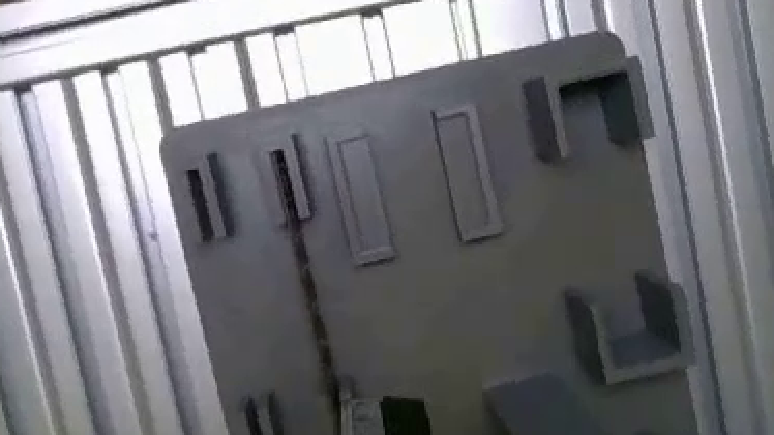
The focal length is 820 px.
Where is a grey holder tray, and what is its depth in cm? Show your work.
Pixel: (466, 201)
Edges: (214, 361), (665, 264)
Apparent size = sqrt((665 - 214)**2 + (361 - 264)**2) = 461 px
Real size ~ 20.5 cm
Depth = focal length * real size / apparent size = 820 * 20.5 / 461 = 36.5 cm
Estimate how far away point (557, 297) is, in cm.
36.2
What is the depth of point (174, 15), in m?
0.362
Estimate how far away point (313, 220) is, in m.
0.359
